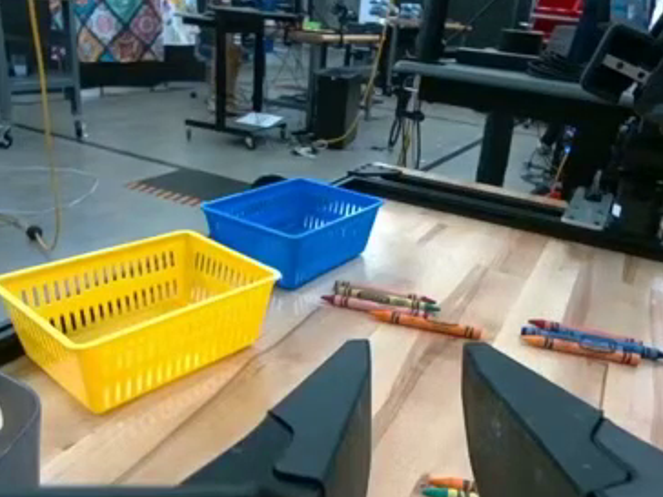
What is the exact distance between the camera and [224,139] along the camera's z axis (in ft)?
15.041

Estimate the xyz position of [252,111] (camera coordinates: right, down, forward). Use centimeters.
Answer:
(-65.6, -113.8, 500.9)

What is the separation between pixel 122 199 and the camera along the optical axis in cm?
321.9

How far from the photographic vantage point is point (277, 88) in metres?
5.715

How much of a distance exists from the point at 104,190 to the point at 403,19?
3316 millimetres

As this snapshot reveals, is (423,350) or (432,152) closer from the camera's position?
(423,350)

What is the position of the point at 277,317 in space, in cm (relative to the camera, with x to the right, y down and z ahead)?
(-4.3, 5.6, 47.7)

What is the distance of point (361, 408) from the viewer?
8.0 cm

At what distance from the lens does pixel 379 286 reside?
0.547m

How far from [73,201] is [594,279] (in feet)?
9.876

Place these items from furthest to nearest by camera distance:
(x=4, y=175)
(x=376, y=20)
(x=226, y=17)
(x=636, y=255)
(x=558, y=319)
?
(x=376, y=20) > (x=226, y=17) > (x=4, y=175) > (x=636, y=255) > (x=558, y=319)

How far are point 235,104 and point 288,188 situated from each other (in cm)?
475.2

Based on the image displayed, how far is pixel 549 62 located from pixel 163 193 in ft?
8.659

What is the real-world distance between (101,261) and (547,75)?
3.063 ft

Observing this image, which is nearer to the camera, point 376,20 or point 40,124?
point 40,124

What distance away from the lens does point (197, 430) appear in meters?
0.347

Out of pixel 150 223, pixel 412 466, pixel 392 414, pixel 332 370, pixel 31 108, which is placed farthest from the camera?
pixel 31 108

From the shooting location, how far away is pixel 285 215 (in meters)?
0.635

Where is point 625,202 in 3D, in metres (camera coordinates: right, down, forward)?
(0.345, -0.053, 0.673)

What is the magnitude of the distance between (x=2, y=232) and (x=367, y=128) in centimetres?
331.1

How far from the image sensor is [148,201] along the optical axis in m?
3.224

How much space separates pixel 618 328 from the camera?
501mm

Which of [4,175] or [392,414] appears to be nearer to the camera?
[392,414]
